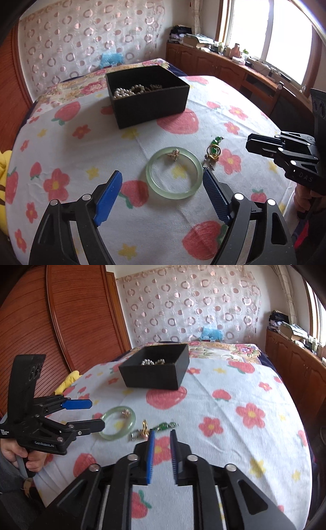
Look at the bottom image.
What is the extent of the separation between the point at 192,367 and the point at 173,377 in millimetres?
105

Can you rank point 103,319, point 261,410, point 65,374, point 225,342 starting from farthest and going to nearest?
point 225,342, point 103,319, point 65,374, point 261,410

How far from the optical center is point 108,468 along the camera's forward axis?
7.0 centimetres

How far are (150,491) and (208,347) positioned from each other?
1330 millimetres

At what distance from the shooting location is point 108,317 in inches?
40.36

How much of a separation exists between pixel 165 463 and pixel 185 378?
190 mm

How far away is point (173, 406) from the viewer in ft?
0.695

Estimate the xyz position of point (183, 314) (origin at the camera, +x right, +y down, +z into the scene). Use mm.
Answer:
(336, -1409, 1627)

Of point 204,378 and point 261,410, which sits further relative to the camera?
point 204,378

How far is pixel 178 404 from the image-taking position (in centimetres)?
21.4

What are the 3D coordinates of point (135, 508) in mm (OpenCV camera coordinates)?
(-29, 117, 100)

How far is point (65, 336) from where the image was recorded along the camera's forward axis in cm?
65.1

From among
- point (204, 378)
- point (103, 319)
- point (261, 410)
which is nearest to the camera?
point (261, 410)

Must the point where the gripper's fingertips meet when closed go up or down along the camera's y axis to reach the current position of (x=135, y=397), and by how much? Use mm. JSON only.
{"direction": "up", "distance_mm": 47}

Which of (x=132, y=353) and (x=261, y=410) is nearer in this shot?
(x=261, y=410)

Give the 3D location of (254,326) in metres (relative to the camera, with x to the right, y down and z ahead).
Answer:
(1.430, -1.191, 1.277)

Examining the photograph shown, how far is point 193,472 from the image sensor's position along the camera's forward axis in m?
0.070

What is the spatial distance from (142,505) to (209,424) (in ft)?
0.456

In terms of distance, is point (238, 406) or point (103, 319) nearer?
point (238, 406)

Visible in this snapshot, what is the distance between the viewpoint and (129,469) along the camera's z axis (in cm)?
6.7

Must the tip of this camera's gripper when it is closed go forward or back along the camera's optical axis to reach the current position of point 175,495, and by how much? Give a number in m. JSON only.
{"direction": "back", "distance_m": 0.022}

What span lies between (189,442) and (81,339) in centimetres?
113.8

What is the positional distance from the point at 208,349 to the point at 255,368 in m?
0.983

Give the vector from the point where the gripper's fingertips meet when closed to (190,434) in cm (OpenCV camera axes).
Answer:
(3.7, 0.6, 3.7)

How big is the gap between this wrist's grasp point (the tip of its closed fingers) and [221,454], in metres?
0.076

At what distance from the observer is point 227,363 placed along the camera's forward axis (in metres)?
0.299

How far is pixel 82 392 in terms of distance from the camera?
12.76 inches
